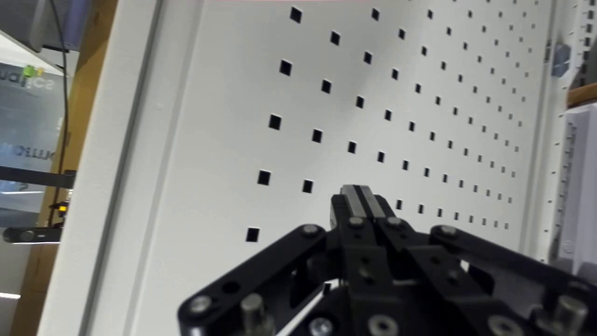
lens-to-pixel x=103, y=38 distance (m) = 2.63
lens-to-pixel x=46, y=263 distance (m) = 2.45
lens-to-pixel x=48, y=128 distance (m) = 2.81
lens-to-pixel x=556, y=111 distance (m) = 0.54
